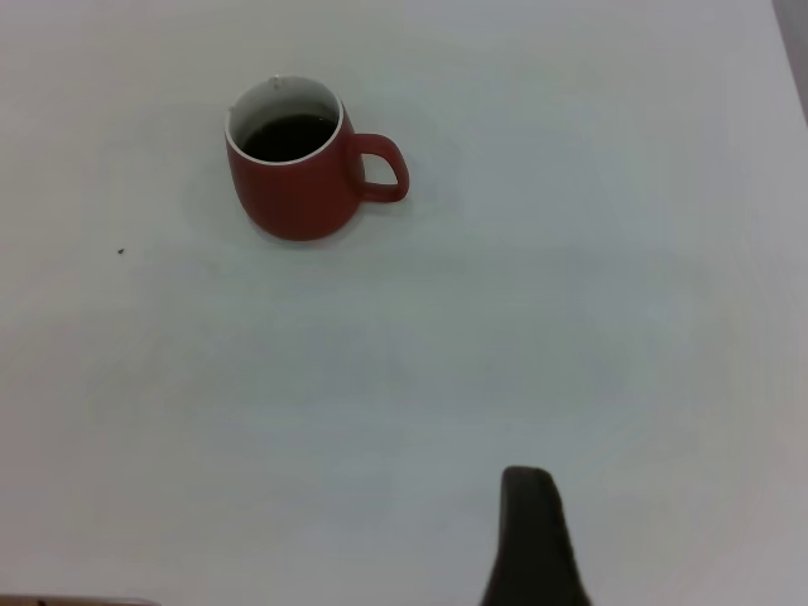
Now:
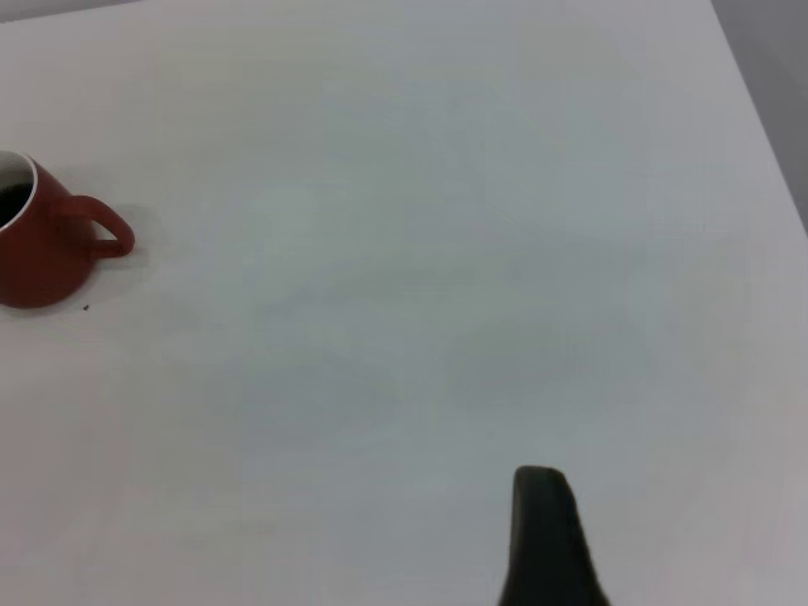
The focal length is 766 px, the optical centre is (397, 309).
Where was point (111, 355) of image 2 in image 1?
[142, 304]
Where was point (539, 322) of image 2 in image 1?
[570, 327]
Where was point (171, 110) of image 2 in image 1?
[227, 70]
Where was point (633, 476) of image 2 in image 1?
[646, 492]
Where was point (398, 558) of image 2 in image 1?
[402, 541]
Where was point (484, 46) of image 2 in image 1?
[547, 45]
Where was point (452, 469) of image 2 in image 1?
[466, 460]
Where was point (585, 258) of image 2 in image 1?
[624, 269]
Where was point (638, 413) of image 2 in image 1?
[658, 430]
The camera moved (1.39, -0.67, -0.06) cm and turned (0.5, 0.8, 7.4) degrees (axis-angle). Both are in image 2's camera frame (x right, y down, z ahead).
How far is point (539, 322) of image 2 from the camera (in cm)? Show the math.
Match in image 1: (570, 327)
Lens distortion: small
With the camera's turn undone = (570, 327) rotated by (-0.5, -0.8, -7.4) degrees = (560, 312)
Shift in x = 560 - 539 = 21 px
Pixels from centre = 560 - 397 = 163 px
Depth = (focal length * move right - pixels from centre * move ahead) / shift = (766 * 1.39 - 163 * (-0.06)) / 21 = (1064.74 - (-9.78)) / 21 = 1074.52 / 21 = 51.2 cm
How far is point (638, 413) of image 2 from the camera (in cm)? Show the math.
Match in image 1: (658, 430)
Lens distortion: small
With the camera's turn undone = (658, 430) rotated by (-0.5, -0.8, -7.4) degrees = (660, 402)
Shift in x = 660 - 638 = 22 px
Pixels from centre = 660 - 397 = 263 px
Depth = (focal length * move right - pixels from centre * move ahead) / shift = (766 * 1.39 - 263 * (-0.06)) / 22 = (1064.74 - (-15.78)) / 22 = 1080.52 / 22 = 49.1 cm
